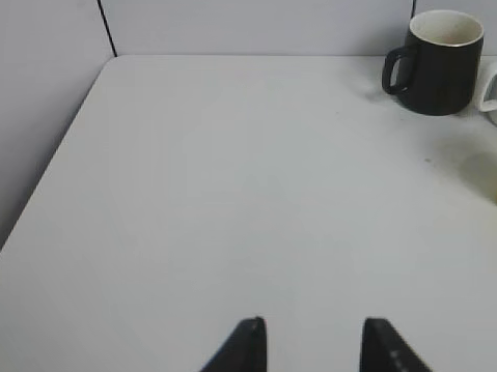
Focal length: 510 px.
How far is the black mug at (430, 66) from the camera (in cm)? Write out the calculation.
Physical span ≈ 11.8 cm
Edges: (421, 113), (442, 11)
Span in pixels = √((442 - 421)² + (113 - 11)²) = 104 px
Distance = focal length × physical span / span in pixels = 510 × 11.8 / 104 = 57.9 cm
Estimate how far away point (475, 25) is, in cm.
57.0
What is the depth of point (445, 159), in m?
0.538
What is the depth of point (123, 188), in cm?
50.7
